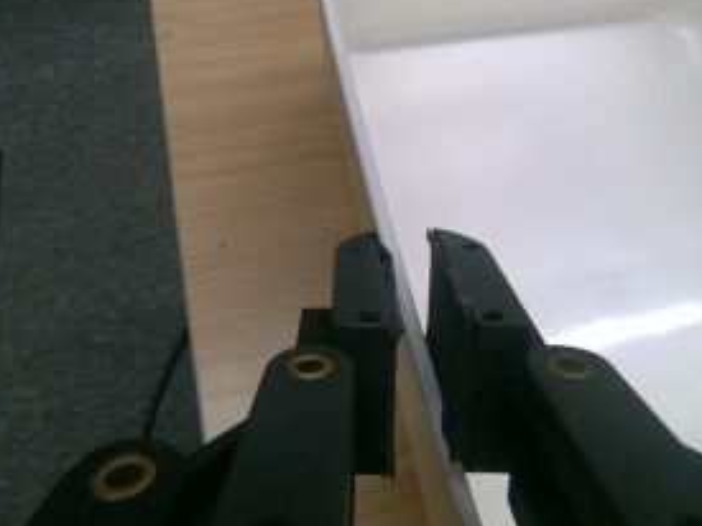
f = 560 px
The nearer to the camera, of point x=215, y=374 and point x=432, y=159, is point x=215, y=374.
Point x=412, y=80 appears at a camera distance of two hundred thirty-eight millimetres.
The real-world distance between point x=432, y=159 and point x=412, y=80 is approximately forty-two millimetres.
Looking at point x=228, y=93 and point x=493, y=302, the camera sits closer to point x=493, y=302.
Along the camera's viewing axis, point x=519, y=225 is two hundred eleven millimetres out.
Going straight from point x=228, y=269 to point x=215, y=374 covers thirty-eight millimetres.
